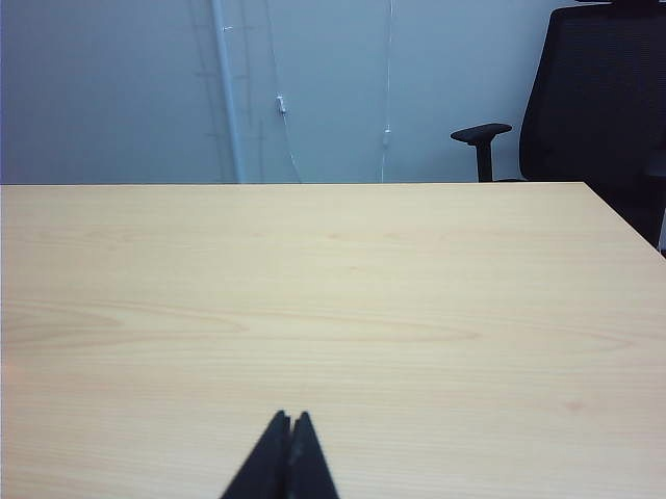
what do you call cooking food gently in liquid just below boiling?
Simmering
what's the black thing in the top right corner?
An office chair
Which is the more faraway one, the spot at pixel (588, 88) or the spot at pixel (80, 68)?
the spot at pixel (80, 68)
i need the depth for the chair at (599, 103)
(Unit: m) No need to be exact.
approximately 1.4 meters
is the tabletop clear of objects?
Yes, there's nothing sitting on the tabletop.
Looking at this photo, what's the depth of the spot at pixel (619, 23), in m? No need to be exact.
approximately 1.3 meters
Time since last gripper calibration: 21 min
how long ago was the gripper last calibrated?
It was last calibrated 21 minutes ago.
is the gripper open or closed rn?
Closed, or very nearly
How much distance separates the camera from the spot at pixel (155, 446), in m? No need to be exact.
approximately 0.3 meters
